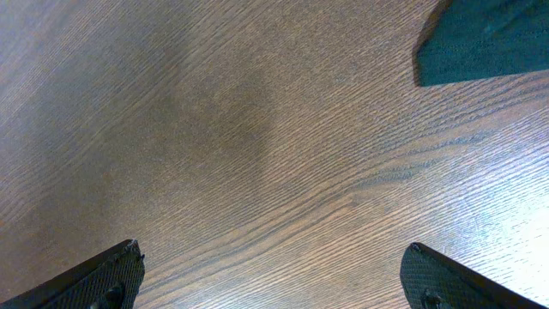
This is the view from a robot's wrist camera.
claw tip to the fabric located at [489, 41] distance	20 cm
